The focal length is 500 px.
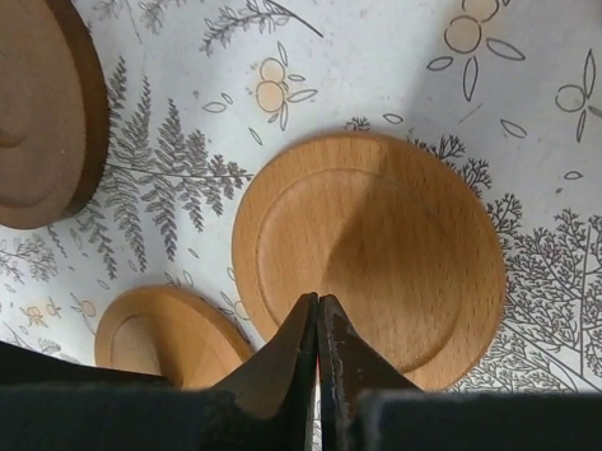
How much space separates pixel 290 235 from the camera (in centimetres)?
16.1

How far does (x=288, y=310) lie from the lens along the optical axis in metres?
0.170

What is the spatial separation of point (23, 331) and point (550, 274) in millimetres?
252

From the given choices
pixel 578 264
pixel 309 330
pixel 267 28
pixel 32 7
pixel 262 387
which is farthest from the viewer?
pixel 32 7

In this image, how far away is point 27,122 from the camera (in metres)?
0.202

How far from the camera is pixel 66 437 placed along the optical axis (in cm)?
3.2

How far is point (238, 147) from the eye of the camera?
0.169 metres

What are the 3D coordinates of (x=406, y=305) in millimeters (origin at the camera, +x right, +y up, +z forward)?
(32, -24, 149)

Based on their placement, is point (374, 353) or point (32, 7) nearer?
point (374, 353)

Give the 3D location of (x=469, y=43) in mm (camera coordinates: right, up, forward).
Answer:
(43, 47, 128)

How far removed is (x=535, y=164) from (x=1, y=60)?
0.645 feet

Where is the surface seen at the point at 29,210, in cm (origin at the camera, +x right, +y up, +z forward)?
(-11.3, 0.6, 21.2)

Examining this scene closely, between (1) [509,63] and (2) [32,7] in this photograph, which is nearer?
(1) [509,63]

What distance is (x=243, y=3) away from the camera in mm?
154

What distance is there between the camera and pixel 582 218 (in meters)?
0.127

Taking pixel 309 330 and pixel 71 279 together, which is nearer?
pixel 309 330

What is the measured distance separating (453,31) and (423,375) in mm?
100

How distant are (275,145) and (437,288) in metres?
0.068

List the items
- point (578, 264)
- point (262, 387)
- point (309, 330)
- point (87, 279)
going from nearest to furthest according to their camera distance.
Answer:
point (262, 387)
point (309, 330)
point (578, 264)
point (87, 279)

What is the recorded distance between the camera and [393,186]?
0.141 metres

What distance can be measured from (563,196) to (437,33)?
0.177 ft

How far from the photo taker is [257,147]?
16.5cm
